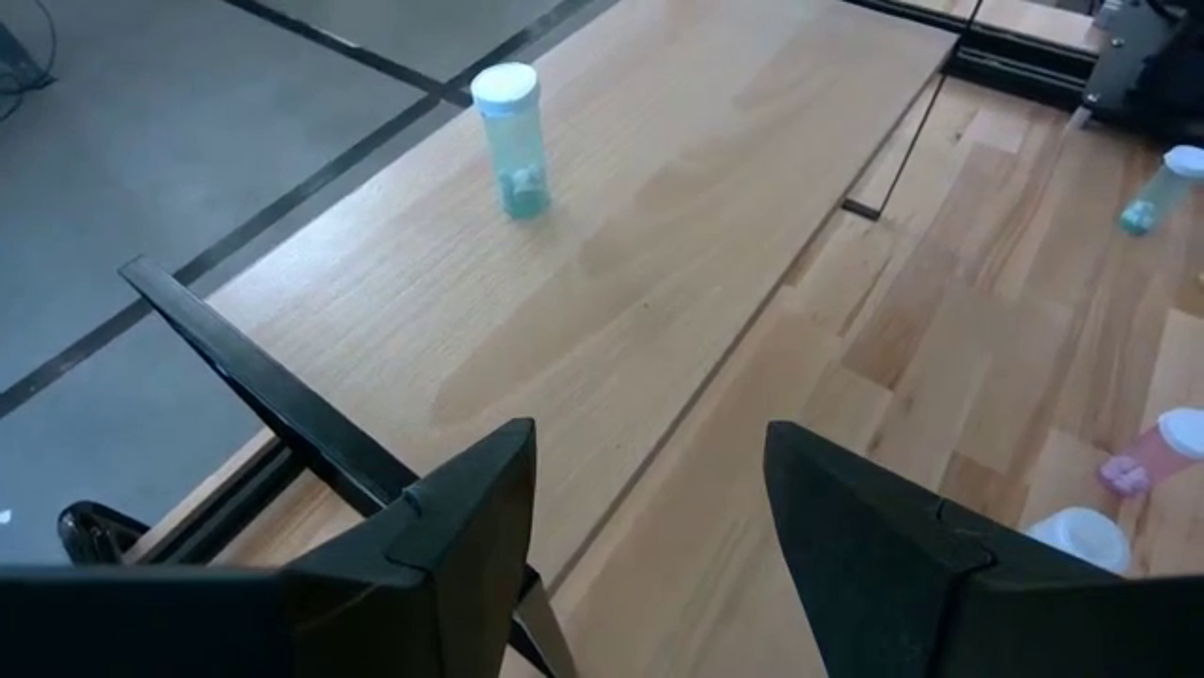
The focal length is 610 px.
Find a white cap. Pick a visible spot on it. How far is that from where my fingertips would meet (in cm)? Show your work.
Where the fingertips would meet: pixel (662, 451), depth: about 11.0 cm
White cap: pixel (503, 87), depth: about 23.8 cm
Ahead = object depth - fingertip depth = 23.8 - 11.0 = 12.8 cm
Right of the fingertips: about -5.0 cm
Down from the fingertips: about -12.0 cm
Distance = sqrt(ahead^2 + right^2 + down^2) = sqrt(12.8^2 + (-5.0)^2 + (-12.0)^2) = 18.2 cm
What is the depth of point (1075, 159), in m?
0.51
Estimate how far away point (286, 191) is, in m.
1.81
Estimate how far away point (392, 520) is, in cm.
6.8
